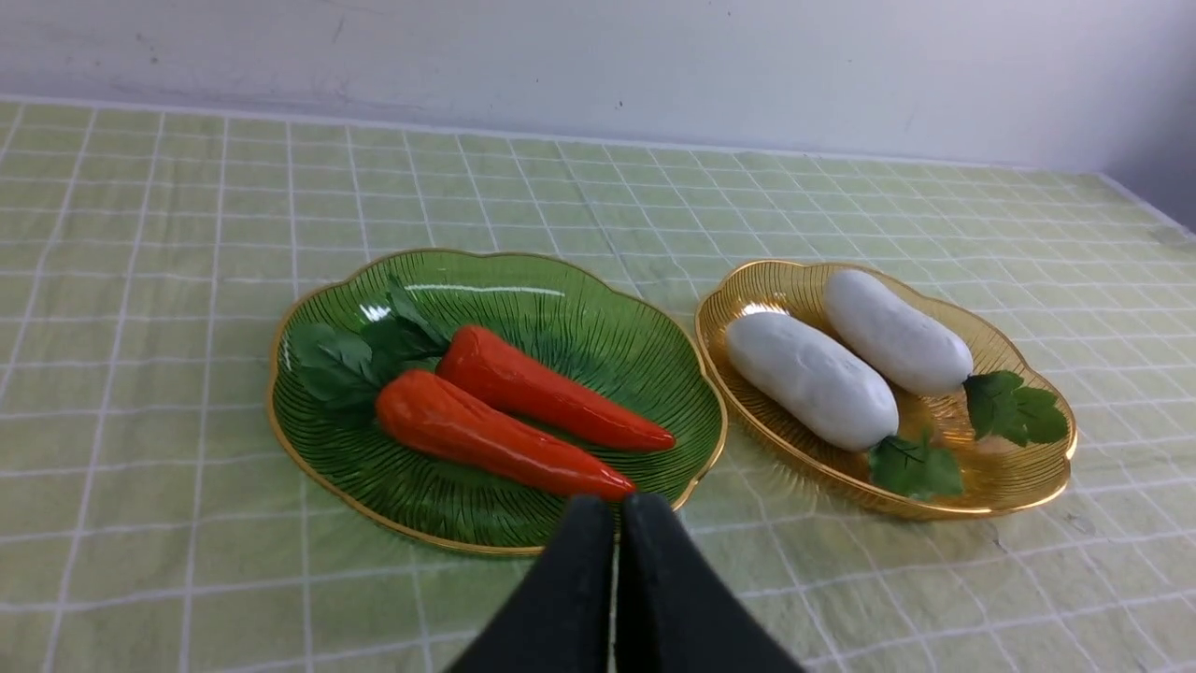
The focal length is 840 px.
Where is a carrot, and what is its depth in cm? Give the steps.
Position in the image: (491, 370)
Endpoints: (391, 313), (638, 451)
Apparent size = √((638 - 391)² + (451 - 313)²) = 283 px
True size ≈ 16.4 cm
Distance = focal length × true size / apparent size = 840 × 16.4 / 283 = 48.7 cm
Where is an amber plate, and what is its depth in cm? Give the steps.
Position in the image: (1015, 478)
Endpoints: (696, 312), (1069, 476)
Apparent size = √((1069 - 696)² + (476 - 312)²) = 407 px
True size ≈ 24.2 cm
Distance = focal length × true size / apparent size = 840 × 24.2 / 407 = 49.9 cm
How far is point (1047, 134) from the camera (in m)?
1.015
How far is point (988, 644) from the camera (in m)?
0.437
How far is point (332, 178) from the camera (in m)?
0.666
